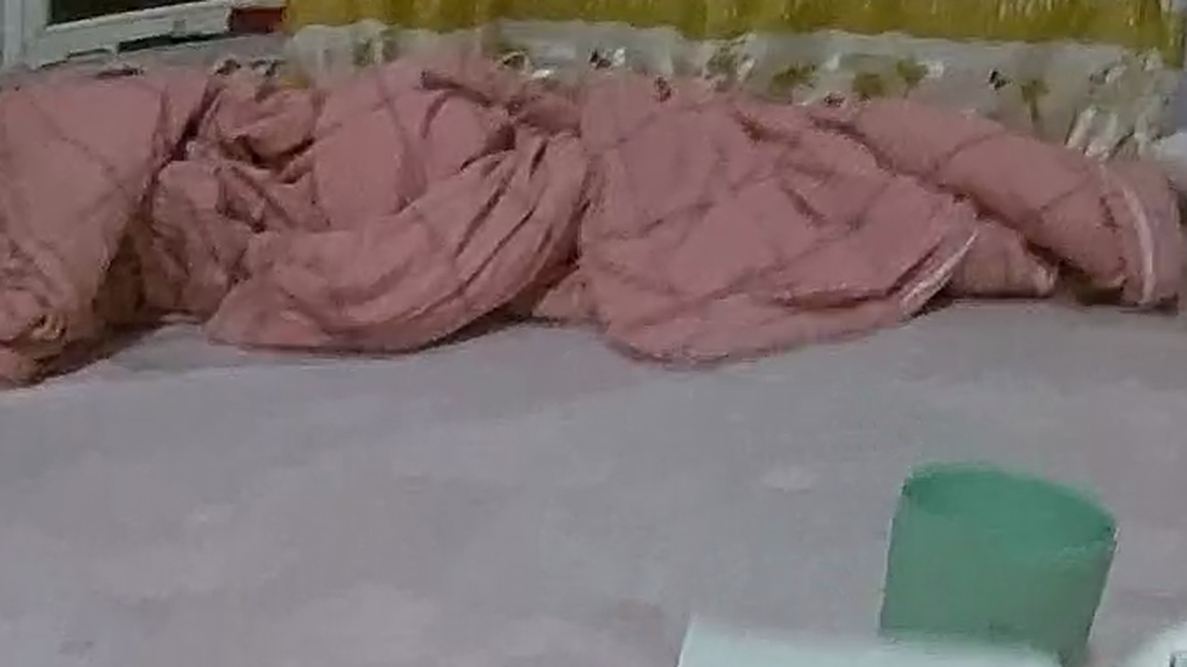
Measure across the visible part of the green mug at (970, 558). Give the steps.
Actual size ≈ 8.6 cm
Edges: (889, 537), (1104, 594)
Size in the image = sqrt((1104 - 889)^2 + (594 - 537)^2) = 222 px
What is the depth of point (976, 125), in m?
1.21
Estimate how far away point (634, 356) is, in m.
0.98
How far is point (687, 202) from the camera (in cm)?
109.9
